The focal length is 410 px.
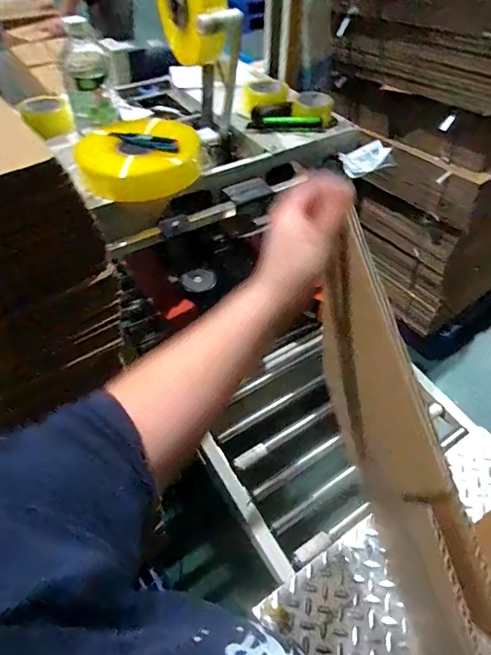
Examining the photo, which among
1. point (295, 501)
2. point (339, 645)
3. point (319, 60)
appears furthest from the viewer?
point (319, 60)

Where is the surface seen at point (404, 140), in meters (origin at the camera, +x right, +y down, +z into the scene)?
(0.448, -0.528, 1.162)

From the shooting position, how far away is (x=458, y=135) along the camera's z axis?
1066 mm

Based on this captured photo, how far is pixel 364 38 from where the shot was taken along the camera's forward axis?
1076 mm

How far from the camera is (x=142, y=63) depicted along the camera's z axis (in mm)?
1104

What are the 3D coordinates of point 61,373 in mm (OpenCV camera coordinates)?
(-223, 56, 500)

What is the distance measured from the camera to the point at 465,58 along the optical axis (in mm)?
968

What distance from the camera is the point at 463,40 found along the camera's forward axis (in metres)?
0.954

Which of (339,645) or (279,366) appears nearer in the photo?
(339,645)

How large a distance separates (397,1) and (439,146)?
0.356 meters

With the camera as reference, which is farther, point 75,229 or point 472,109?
point 472,109

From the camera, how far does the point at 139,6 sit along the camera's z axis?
211.3 centimetres

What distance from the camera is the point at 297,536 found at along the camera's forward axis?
83.6 centimetres

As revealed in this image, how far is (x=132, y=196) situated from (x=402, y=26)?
0.819m

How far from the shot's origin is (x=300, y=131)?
0.893 m

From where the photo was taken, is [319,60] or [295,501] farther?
[319,60]

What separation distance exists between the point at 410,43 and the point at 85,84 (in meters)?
0.797

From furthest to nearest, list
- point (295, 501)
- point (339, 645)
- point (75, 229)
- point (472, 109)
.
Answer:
1. point (472, 109)
2. point (295, 501)
3. point (339, 645)
4. point (75, 229)

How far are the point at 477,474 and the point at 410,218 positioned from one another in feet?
2.559

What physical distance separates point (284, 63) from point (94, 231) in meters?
0.918

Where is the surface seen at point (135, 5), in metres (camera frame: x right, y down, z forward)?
(-0.559, -1.642, 2.100)

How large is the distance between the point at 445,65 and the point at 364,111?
236 millimetres

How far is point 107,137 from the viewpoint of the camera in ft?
2.533
